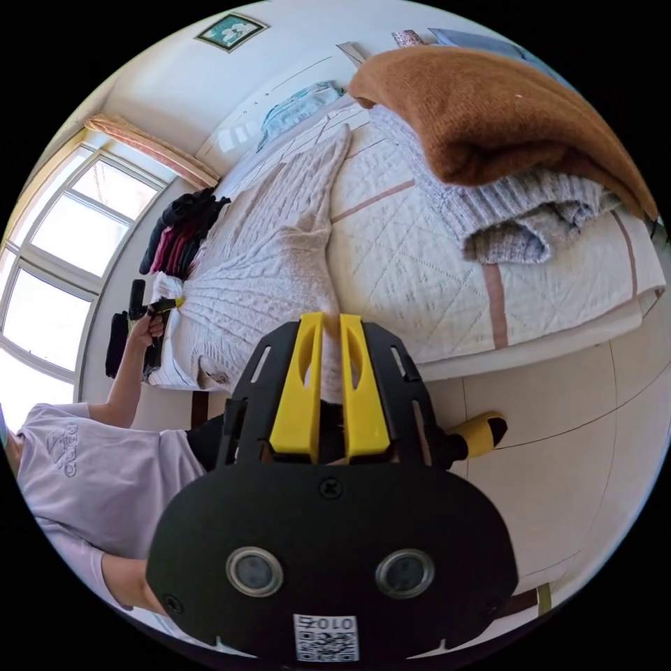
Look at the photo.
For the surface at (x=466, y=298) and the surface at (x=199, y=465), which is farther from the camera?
The surface at (x=199, y=465)
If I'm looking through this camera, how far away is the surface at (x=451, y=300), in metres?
0.136 meters
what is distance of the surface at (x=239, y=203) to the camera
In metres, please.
0.494 meters
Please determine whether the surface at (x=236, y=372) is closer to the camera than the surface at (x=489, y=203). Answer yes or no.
No
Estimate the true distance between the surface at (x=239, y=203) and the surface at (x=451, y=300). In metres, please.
0.680 meters
